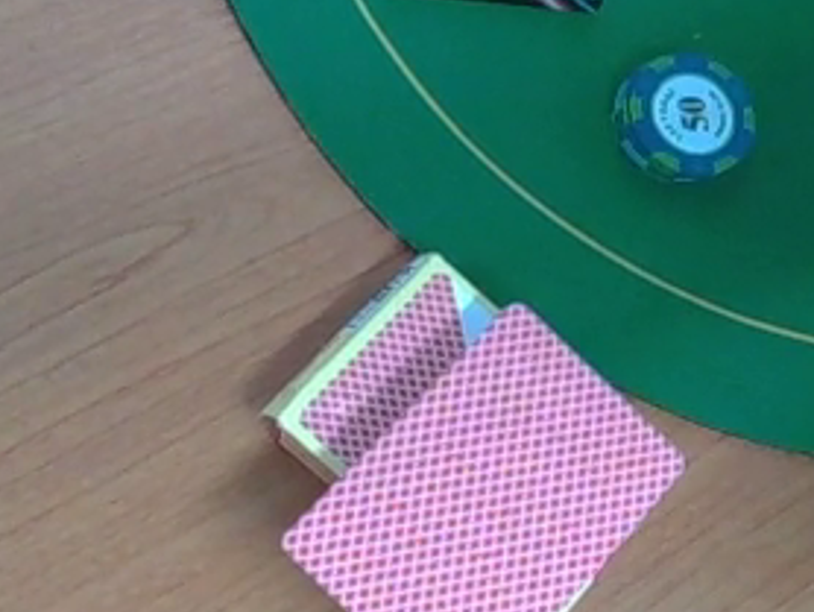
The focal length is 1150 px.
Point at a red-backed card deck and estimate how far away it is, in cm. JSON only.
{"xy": [513, 481], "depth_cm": 29.4}
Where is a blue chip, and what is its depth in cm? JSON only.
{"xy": [680, 103], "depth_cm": 34.8}
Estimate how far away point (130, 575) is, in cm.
30.1
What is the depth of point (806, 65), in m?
0.377
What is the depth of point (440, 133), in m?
0.345
